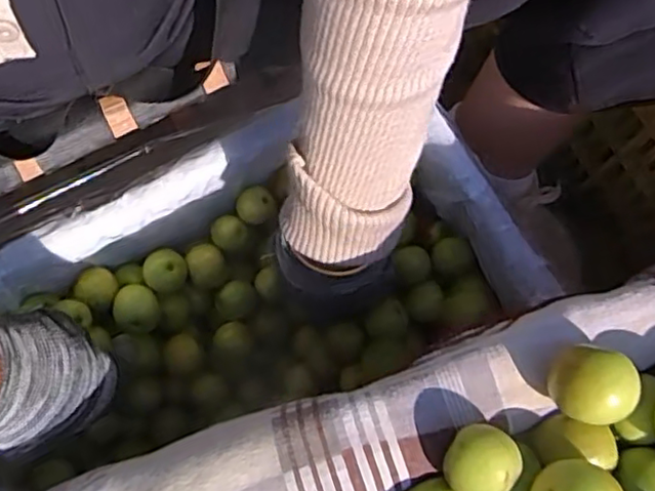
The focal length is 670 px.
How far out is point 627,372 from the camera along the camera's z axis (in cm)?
26.4

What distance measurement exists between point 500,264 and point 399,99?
20.1cm

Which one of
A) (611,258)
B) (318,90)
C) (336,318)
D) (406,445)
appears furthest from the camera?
(611,258)

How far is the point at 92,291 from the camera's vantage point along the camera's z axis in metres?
0.501

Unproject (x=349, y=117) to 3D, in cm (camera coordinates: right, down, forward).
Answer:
(1.0, -6.1, 31.9)

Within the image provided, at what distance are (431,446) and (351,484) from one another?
37 mm

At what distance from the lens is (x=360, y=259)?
38.9cm

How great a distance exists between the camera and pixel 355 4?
27.8 centimetres

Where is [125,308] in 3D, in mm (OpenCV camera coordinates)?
(-150, 47, 496)

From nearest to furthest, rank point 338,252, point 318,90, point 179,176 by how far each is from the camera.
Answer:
point 318,90, point 338,252, point 179,176

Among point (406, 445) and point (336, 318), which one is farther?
point (336, 318)

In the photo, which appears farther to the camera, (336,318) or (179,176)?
(336,318)

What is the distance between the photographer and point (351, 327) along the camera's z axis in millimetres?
523

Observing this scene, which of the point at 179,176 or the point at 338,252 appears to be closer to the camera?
the point at 338,252

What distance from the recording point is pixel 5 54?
0.282 meters

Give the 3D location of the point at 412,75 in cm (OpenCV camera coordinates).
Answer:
(3.8, -7.7, 30.2)

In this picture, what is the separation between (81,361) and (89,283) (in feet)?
0.512

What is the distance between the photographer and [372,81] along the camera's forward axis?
301 millimetres

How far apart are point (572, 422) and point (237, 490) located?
14.1 cm

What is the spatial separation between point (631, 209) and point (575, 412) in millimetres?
444

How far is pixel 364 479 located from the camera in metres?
0.277

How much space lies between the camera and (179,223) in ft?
1.721

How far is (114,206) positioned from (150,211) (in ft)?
0.082
